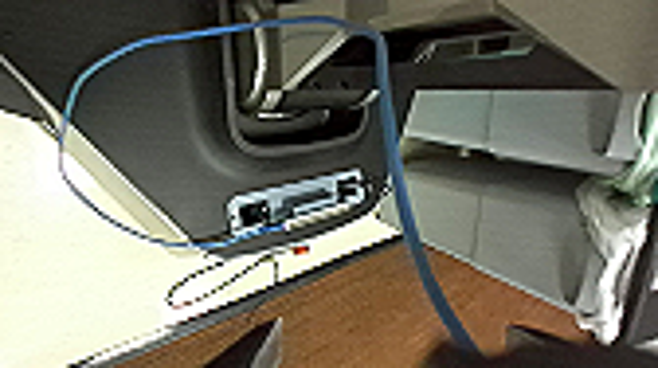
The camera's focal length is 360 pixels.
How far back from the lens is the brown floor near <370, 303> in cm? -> 114.7 centimeters
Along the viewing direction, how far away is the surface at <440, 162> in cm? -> 106.6 centimeters
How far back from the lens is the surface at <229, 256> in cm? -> 43.1 centimeters
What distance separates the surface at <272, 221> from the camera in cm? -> 45.7 centimeters
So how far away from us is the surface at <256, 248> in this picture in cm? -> 45.1 centimeters
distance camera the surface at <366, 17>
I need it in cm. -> 24.7 centimeters
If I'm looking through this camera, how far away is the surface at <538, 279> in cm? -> 75.2 centimeters
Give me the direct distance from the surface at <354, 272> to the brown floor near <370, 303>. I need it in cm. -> 11.6 centimeters
